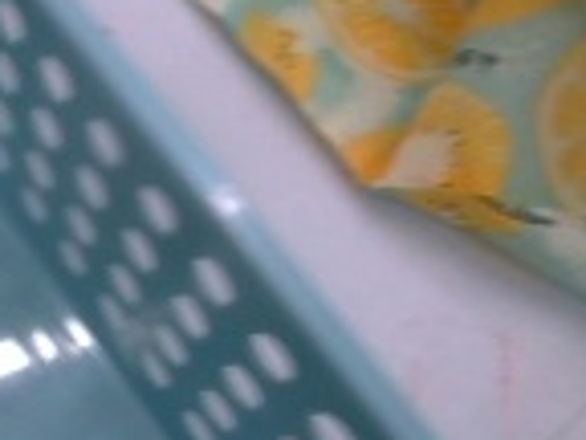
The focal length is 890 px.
Find the depth of the blue perforated basket located at (30, 67). A rough figure will do.
16 cm
Need depth of pixel (319, 156) from the camera. A rough figure will do.
24 cm
What's the distance to pixel (437, 120) from the camera position? A rough figure will do.
23 cm
How far is the blue perforated basket located at (30, 67) away from pixel (262, 360)? A rough figure will do.
7 cm
Please report the distance between the lens and pixel (144, 18). A rough figure will do.
25 cm
Distance between pixel (250, 189) and pixel (437, 120) please
A rough figure will do.
5 cm
Pixel (262, 360) and pixel (262, 55): which one is nearer to the camera?
pixel (262, 360)
Under 60 cm from the camera, pixel (470, 87)?
yes
